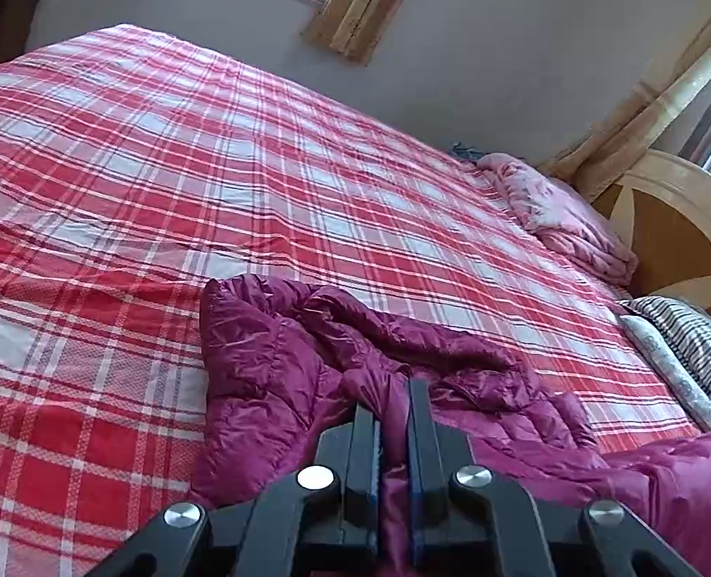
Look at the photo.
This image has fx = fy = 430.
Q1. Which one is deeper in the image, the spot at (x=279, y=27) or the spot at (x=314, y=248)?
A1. the spot at (x=279, y=27)

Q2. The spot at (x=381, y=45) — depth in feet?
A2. 6.8 feet

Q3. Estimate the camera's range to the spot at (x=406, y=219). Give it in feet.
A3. 2.7 feet

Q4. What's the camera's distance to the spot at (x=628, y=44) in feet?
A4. 5.4 feet

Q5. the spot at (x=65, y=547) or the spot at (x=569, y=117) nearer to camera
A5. the spot at (x=65, y=547)

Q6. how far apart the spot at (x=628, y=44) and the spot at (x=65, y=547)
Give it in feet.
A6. 8.4 feet

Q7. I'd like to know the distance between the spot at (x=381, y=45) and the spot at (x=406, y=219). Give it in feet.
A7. 5.7 feet

